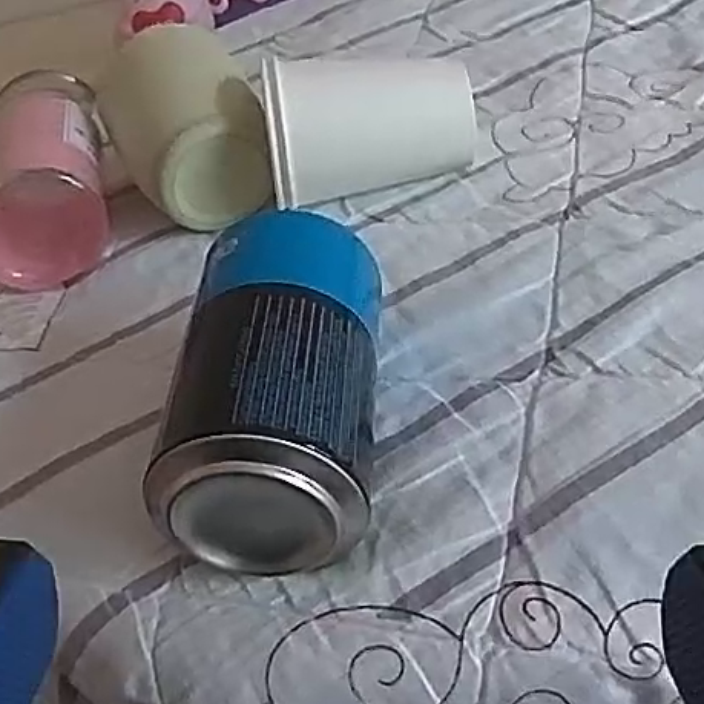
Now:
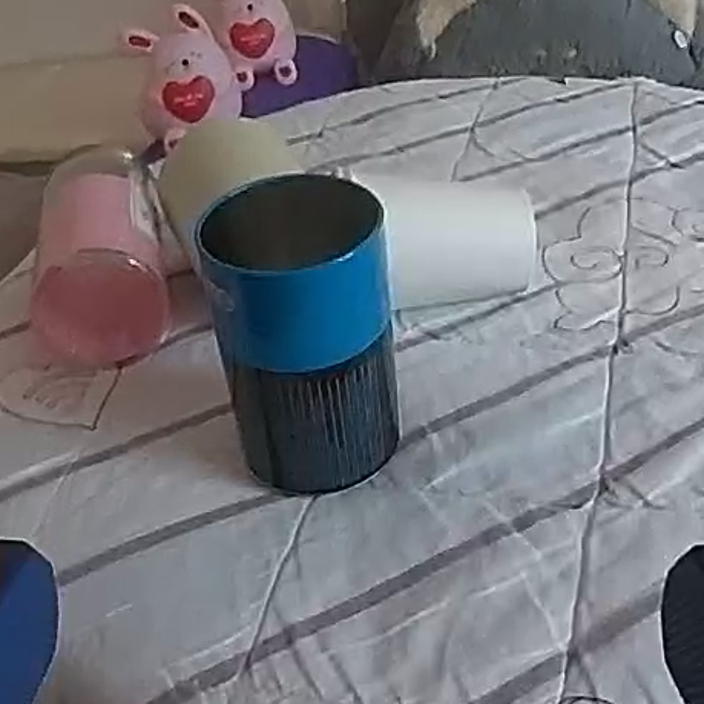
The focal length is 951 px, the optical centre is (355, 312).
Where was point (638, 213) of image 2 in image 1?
[594, 80]
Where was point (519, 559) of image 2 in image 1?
[457, 439]
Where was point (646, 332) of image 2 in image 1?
[599, 194]
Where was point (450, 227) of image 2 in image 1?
[388, 107]
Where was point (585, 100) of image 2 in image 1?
out of view
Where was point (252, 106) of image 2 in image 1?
[227, 28]
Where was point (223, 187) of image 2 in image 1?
[159, 96]
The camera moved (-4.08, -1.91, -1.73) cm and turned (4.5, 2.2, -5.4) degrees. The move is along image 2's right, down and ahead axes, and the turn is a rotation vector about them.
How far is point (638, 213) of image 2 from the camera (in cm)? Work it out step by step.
Match in image 1: (594, 80)
Lens distortion: too large to triangulate
Depth ~ 51.6 cm
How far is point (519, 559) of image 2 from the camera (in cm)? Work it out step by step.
Match in image 1: (457, 439)
Lens distortion: too large to triangulate
Depth ~ 32.2 cm
